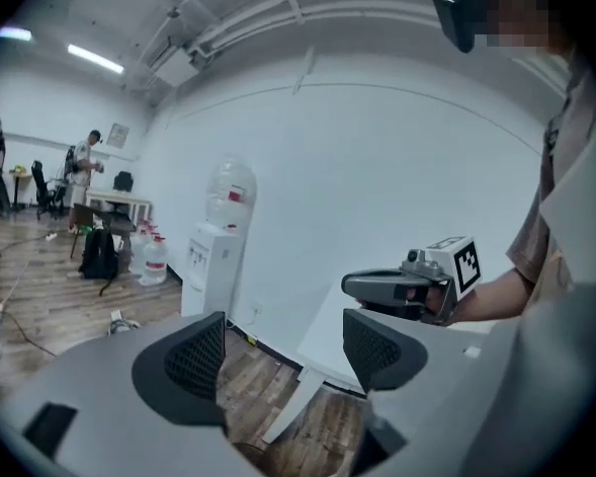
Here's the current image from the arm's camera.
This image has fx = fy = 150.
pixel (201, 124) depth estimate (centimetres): 143
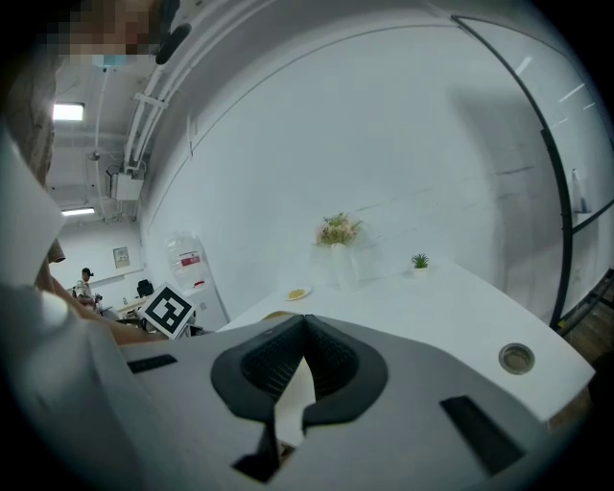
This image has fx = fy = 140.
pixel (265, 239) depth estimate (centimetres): 84
